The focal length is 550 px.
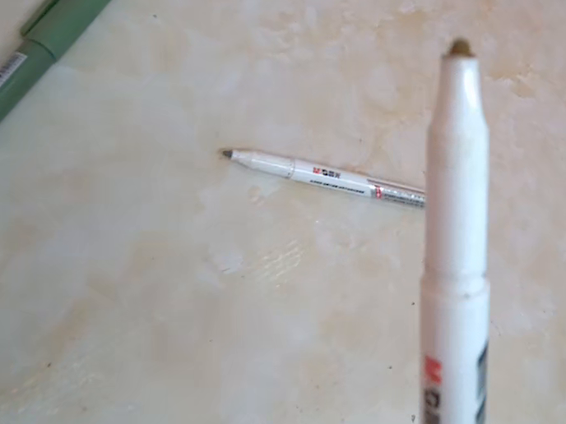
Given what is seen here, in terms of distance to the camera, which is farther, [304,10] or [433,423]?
[304,10]

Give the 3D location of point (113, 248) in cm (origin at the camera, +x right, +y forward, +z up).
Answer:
(-6.1, 24.8, -1.3)

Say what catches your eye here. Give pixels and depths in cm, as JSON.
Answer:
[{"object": "slim white plastic pen", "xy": [458, 182], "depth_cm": 6.8}]

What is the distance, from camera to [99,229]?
0.249m

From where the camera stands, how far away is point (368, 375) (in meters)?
0.274

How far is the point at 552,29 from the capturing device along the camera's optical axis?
43.7 centimetres

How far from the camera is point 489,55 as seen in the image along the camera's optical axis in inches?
15.23

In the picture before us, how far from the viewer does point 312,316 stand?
0.890ft

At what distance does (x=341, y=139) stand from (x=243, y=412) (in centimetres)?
13.9

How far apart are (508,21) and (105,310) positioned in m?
0.344

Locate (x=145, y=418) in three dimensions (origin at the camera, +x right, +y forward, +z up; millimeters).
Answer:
(-47, 234, -72)

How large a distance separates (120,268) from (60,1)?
0.107 metres

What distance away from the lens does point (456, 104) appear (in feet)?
0.217

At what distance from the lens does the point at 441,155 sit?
2.68 inches

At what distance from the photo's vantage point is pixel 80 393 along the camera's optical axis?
0.755ft

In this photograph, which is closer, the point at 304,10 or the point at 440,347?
the point at 440,347

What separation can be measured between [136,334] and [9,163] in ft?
0.247

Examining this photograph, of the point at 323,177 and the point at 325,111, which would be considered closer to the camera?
the point at 323,177
